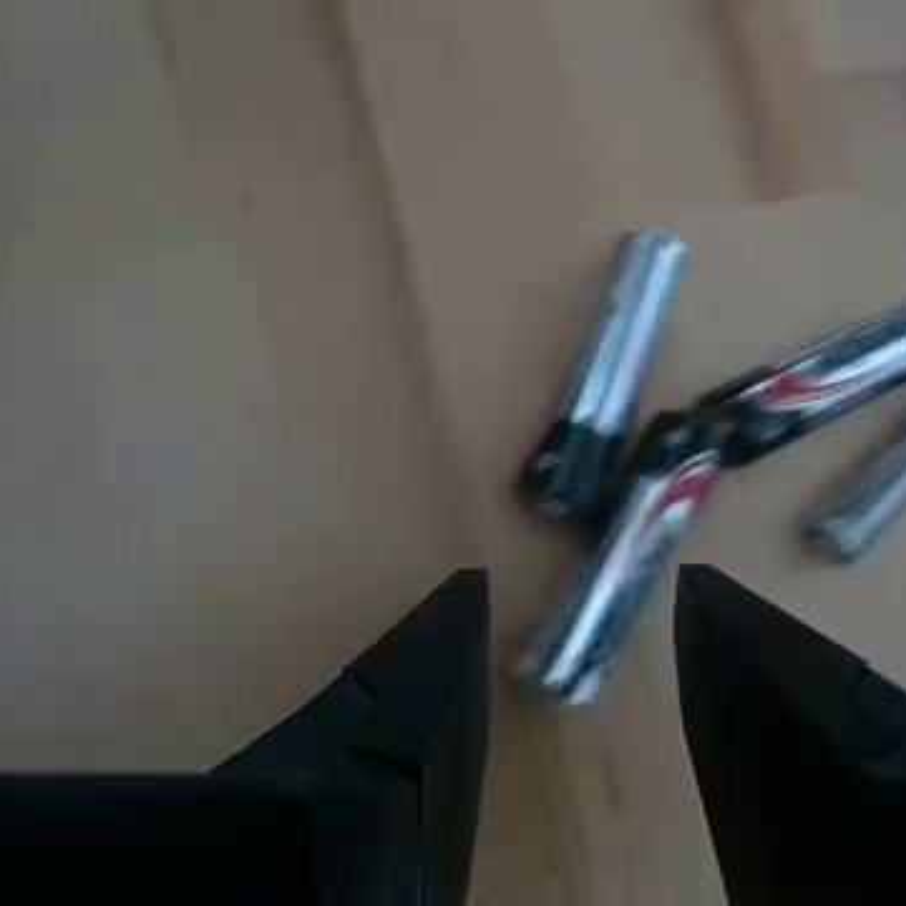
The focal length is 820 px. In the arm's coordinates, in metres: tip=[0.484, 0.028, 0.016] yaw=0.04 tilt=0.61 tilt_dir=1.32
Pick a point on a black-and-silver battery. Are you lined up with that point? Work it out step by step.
Black-and-silver battery: pixel (866, 507)
Where the gripper would land, going straight down: (523, 604)
Error right in the image ≈ 0.061 m
Error up in the image ≈ 0.017 m
Image right, in the arm's axes = (cos(yaw), sin(yaw)) = (cos(0.04), sin(0.04)) = (0.999, 0.040)
Image up, in the arm's axes = (-sin(yaw), cos(yaw)) = (-0.040, 0.999)
Move = error right × image right + error up × image up = 0.061 × (0.999, 0.040) + 0.017 × (-0.040, 0.999) = (0.060, 0.019) m
New position = tip + move = (0.484, 0.028) + (0.060, 0.019) = (0.544, 0.047) m
Length of the move = √(0.060² + 0.019²) = 0.063 m
Lined up (within 0.02 m)? 0.063 ≥ 0.02, so no
